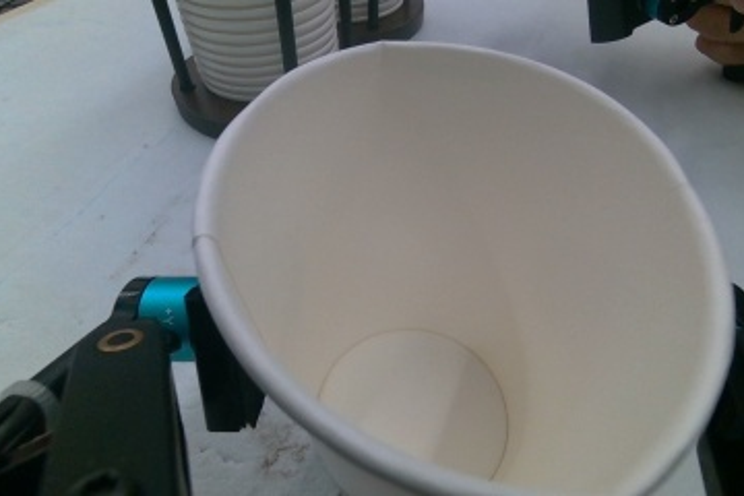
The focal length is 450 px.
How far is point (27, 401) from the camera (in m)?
0.063
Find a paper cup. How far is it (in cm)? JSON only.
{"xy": [459, 280], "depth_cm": 10.4}
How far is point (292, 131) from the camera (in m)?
0.079
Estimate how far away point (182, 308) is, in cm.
7.6
